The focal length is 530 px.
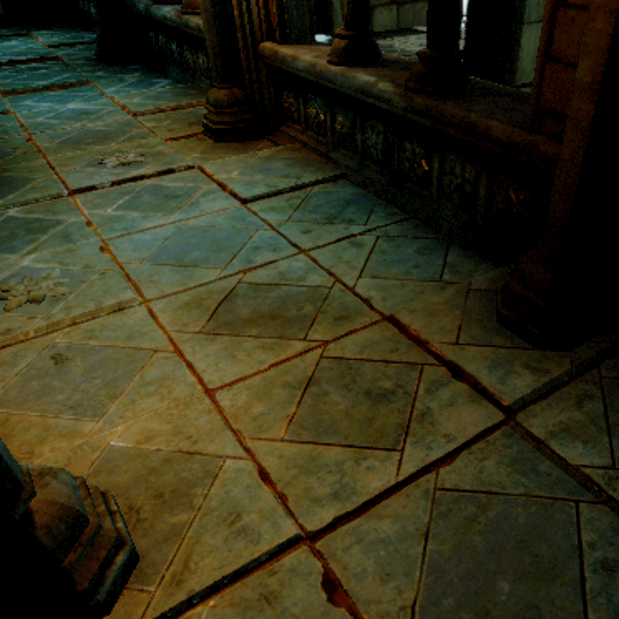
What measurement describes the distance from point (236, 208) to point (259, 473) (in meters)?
2.54

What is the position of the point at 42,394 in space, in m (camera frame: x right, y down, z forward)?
(-1.18, 0.40, 2.59)

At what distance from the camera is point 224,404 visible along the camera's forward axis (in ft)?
7.92

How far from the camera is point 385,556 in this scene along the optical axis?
68.2 inches

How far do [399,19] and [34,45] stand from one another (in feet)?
20.2

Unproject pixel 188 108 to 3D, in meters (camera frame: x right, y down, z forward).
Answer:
(-1.28, -2.18, 6.44)

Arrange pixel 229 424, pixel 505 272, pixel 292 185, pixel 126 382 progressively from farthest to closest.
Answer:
pixel 292 185
pixel 505 272
pixel 126 382
pixel 229 424

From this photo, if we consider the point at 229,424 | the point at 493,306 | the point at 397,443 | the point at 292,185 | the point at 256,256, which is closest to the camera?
the point at 397,443

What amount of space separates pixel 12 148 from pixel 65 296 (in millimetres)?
3018

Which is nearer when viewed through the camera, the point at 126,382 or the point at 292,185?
the point at 126,382

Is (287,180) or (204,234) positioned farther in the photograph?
(287,180)

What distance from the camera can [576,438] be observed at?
6.62ft

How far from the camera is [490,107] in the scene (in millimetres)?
3148

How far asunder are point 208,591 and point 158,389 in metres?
1.08

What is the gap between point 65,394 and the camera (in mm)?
2576

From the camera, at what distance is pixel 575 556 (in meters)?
1.63

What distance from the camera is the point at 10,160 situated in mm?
5279

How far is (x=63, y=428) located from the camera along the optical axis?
2.39 metres

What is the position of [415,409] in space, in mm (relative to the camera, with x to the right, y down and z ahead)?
(469, 441, 2261)

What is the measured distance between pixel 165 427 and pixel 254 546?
0.72 metres

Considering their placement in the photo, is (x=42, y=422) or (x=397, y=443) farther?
(x=42, y=422)

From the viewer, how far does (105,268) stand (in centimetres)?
344

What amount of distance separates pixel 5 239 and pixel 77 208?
1.82 feet
